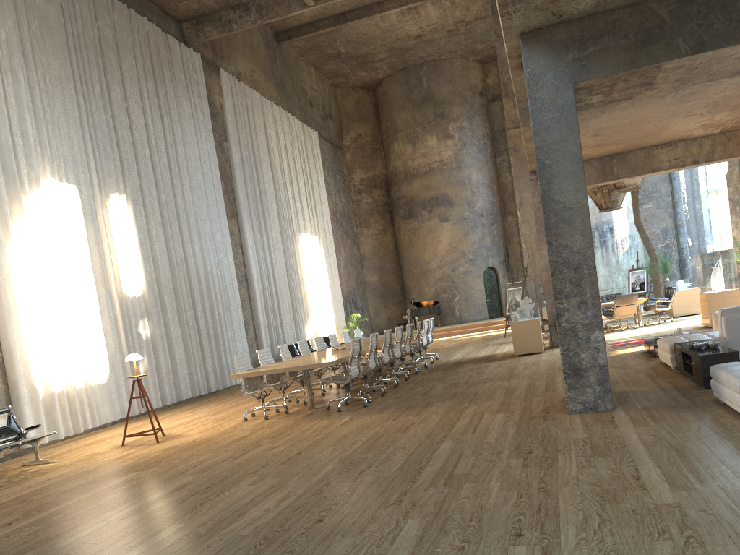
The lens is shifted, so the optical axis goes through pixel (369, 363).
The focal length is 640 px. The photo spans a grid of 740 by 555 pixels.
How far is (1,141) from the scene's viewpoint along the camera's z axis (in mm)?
10055

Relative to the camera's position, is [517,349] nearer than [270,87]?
Yes

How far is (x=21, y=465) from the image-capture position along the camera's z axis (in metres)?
8.76

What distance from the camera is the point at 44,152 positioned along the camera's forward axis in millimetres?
10863

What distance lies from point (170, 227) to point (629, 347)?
10.0 metres

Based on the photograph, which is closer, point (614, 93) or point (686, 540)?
point (686, 540)

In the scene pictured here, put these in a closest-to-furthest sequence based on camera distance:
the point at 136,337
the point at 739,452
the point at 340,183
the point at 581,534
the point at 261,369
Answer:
1. the point at 581,534
2. the point at 739,452
3. the point at 261,369
4. the point at 136,337
5. the point at 340,183

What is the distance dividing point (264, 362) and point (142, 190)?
5.54 m

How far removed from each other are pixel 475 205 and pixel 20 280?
20976mm

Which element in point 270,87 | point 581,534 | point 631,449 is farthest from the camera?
point 270,87

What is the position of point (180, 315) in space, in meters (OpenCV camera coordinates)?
(-4.25, -1.07, 14.22)

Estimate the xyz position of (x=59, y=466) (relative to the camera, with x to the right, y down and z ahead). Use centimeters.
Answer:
(-399, 132, 815)

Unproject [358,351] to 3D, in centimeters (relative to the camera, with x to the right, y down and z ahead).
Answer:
(-17, -18, 953)

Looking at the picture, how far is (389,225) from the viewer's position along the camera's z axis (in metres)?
29.8

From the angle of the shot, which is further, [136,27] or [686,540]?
[136,27]

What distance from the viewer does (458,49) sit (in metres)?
26.2

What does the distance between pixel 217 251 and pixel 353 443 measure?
35.0 ft

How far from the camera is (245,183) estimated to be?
18.3 metres

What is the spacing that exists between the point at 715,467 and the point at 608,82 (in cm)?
411

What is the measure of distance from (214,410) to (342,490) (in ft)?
23.8

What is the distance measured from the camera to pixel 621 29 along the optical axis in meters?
6.04

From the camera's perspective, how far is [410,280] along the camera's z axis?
29.1 m

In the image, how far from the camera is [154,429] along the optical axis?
8923 mm
